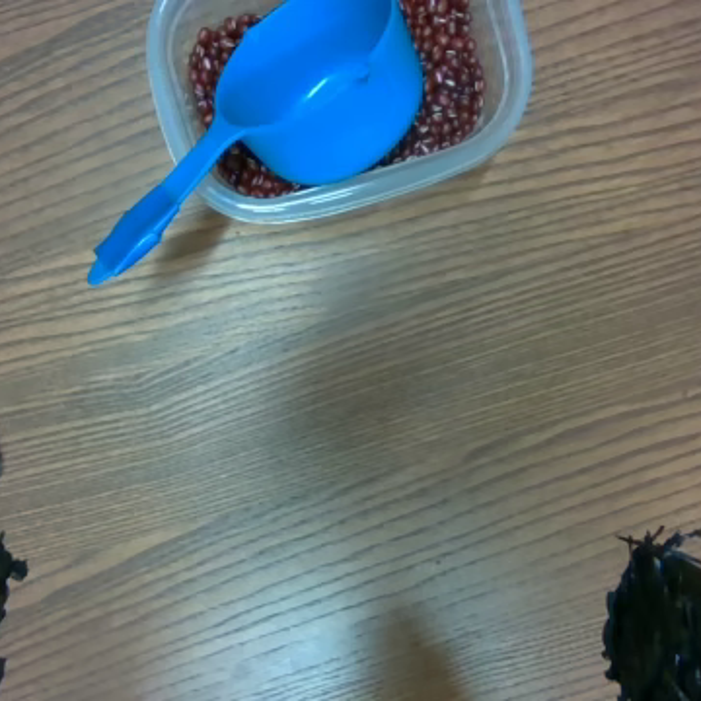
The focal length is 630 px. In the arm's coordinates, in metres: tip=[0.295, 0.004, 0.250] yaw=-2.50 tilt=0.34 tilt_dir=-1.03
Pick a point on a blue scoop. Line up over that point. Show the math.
Blue scoop: pixel (324, 80)
Spot straight below the gripper: (301, 366)
Error right in the image ≈ 0.007 m
Error up in the image ≈ 0.122 m
Image right, in the arm's axes = (cos(yaw), sin(yaw)) = (cos(-2.50), sin(-2.50)) = (-0.801, -0.598)
Image up, in the arm's axes = (-sin(yaw), cos(yaw)) = (0.598, -0.801)
Move = error right × image right + error up × image up = 0.007 × (-0.801, -0.598) + 0.122 × (0.598, -0.801) = (0.067, -0.102) m
Goal = tip + move = (0.295, 0.004) + (0.067, -0.102) = (0.362, -0.098) m
Length of the move = √(0.067² + (-0.102)²) = 0.122 m
Lined up before the move (within 0.02 m)? 0.122 ≥ 0.02, so no
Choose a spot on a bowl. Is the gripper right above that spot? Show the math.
Bowl: pixel (509, 69)
Spot straight below the gripper: (301, 366)
Error right in the image ≈ 0.089 m
Error up in the image ≈ 0.139 m
Image right, in the arm's axes = (cos(yaw), sin(yaw)) = (cos(-2.50), sin(-2.50)) = (-0.801, -0.598)
Image up, in the arm's axes = (-sin(yaw), cos(yaw)) = (0.598, -0.801)
Move = error right × image right + error up × image up = 0.089 × (-0.801, -0.598) + 0.139 × (0.598, -0.801) = (0.012, -0.165) m
Goal = tip + move = (0.295, 0.004) + (0.012, -0.165) = (0.307, -0.161) m
Length of the move = √(0.012² + (-0.165)²) = 0.165 m
Lined up (within 0.02 m)? 0.165 ≥ 0.02, so no
